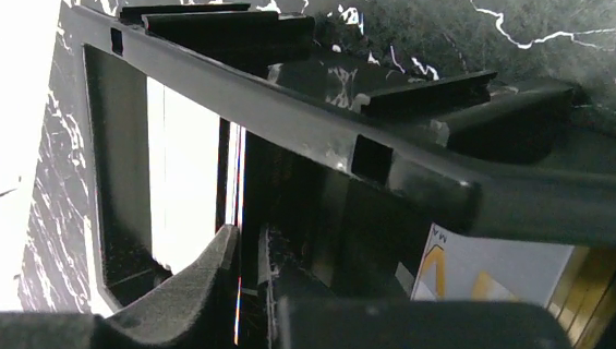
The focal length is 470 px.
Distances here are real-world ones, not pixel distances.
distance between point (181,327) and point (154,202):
11.9 centimetres.
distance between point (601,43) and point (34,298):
83.9 centimetres.
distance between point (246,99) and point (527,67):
8.2 centimetres.
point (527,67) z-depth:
13.1 centimetres.
